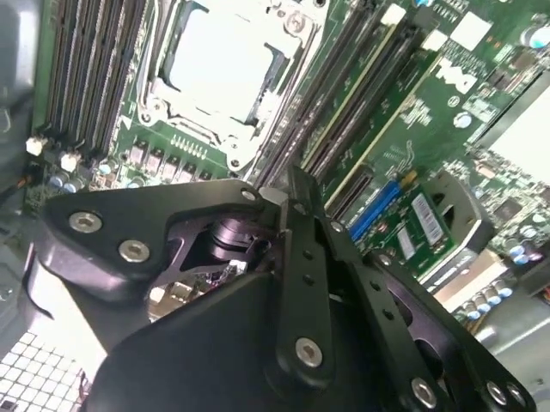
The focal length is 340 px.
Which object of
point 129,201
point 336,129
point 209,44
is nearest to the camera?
point 129,201

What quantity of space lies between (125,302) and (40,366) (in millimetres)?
160

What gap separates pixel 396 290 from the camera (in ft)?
0.371

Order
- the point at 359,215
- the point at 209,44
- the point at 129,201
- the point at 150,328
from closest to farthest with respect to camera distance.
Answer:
the point at 150,328 → the point at 129,201 → the point at 209,44 → the point at 359,215

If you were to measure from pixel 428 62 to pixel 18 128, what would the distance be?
0.219 m

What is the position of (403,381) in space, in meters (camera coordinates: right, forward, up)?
(0.026, 0.067, -0.036)

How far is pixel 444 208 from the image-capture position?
0.153 m

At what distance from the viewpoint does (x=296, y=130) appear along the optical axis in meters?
0.185

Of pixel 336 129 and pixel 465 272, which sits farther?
pixel 465 272

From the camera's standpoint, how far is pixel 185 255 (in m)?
0.103

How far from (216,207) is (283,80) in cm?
9.3

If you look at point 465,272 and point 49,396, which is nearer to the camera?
point 49,396

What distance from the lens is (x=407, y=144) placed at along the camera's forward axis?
0.185 m

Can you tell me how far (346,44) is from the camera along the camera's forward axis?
160mm

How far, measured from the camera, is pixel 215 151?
198mm

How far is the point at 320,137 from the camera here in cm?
18.5

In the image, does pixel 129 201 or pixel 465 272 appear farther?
pixel 465 272

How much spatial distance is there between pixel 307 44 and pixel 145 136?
0.105 metres

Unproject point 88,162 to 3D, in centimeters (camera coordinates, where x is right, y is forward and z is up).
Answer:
(-11.0, 19.9, 2.4)

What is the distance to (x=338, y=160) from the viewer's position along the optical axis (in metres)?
0.192

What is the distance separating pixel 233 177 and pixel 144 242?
0.434 ft

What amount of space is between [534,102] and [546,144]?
2.6cm

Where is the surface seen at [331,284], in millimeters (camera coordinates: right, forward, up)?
(19, 110, -26)
